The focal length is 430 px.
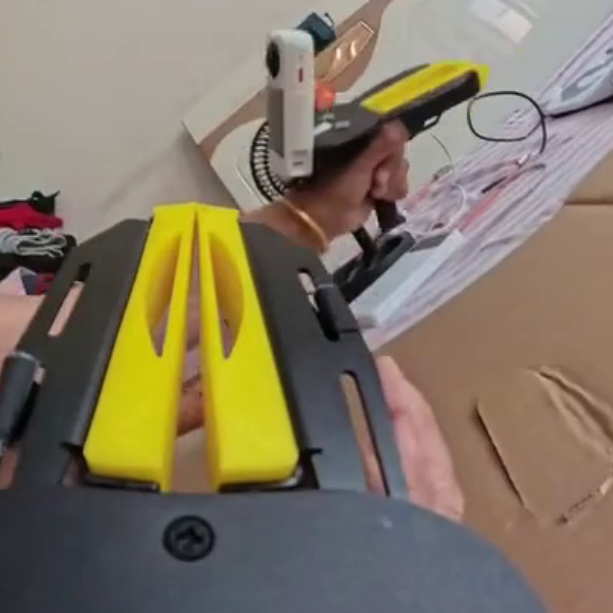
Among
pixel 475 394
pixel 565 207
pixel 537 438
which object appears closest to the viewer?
pixel 537 438

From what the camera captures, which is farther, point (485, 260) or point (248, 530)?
point (485, 260)

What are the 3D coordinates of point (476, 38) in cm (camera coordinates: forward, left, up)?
(107.8, -55.2, 73.7)

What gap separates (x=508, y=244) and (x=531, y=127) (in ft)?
1.920

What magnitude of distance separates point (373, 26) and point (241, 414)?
4.464 feet

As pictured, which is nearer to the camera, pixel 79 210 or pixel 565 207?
pixel 565 207

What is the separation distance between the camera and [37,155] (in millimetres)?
1471

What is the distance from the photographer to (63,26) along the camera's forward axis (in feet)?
4.211

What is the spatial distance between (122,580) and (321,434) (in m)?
0.038

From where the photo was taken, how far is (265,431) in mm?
72

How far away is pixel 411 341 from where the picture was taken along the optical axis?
1.477 ft

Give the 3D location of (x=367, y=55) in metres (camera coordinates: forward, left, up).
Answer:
(1.123, -0.214, 0.714)

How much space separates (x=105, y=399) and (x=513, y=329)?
12.57 inches

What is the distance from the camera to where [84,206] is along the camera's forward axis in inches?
59.71

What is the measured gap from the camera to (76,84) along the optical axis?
53.72 inches

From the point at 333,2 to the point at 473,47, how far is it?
46.7 centimetres

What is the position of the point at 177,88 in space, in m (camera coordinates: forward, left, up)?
(1.347, 0.443, 0.779)

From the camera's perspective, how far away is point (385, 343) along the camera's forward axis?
504 millimetres

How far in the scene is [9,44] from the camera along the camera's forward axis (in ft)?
4.318

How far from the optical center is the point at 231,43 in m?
1.281

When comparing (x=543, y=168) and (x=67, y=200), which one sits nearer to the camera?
(x=543, y=168)

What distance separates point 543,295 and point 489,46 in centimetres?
110.2

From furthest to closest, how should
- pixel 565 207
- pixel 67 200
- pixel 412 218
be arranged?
pixel 67 200, pixel 412 218, pixel 565 207
